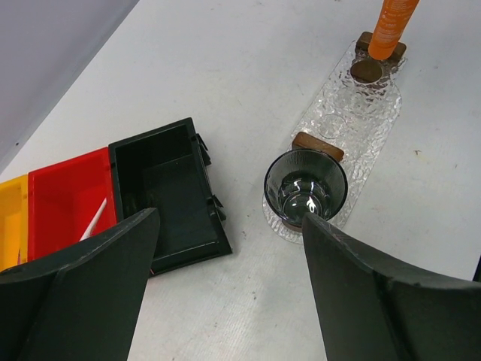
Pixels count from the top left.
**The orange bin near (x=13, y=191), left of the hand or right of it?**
left

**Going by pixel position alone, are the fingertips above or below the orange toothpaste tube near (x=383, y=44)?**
below

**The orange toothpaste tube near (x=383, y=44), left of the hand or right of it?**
right

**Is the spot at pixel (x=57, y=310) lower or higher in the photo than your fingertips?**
lower

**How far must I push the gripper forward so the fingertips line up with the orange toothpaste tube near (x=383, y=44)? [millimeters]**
approx. 253 millimeters

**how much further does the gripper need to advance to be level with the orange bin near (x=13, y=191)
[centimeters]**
approx. 16.9 centimeters

